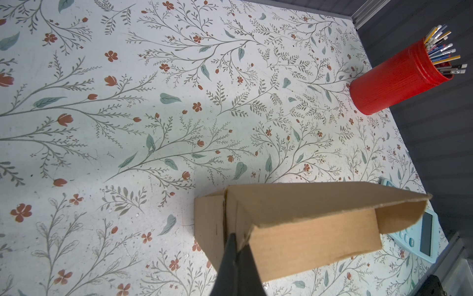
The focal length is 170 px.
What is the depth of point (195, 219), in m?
0.223
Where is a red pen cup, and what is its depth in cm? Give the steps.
Pixel: (408, 74)
Edges: (387, 60), (408, 98)
Apparent size = √((408 - 387)² + (98 - 60)²) = 43 px
Physical size ≈ 9.6 cm
Depth = focal length · physical size / apparent size = 170 · 9.6 / 43 = 38.0 cm
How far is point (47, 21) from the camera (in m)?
0.231
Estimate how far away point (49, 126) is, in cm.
20.6
